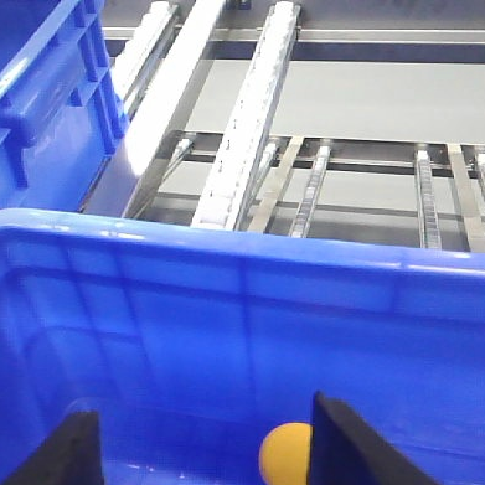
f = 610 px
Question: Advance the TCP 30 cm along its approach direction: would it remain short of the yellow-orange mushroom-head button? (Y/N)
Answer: N

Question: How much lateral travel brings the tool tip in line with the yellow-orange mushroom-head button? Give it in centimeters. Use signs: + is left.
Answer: -4.2

